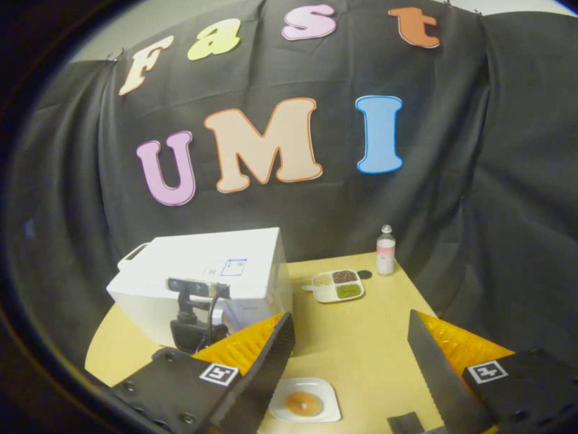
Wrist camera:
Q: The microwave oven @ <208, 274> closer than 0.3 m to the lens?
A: No
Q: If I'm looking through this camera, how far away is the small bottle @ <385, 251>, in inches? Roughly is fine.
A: 25 in
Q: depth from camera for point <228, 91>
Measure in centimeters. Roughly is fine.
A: 64 cm
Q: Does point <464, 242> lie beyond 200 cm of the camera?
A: No
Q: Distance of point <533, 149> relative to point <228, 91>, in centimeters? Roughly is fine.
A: 97 cm
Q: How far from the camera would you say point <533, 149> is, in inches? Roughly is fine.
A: 13 in
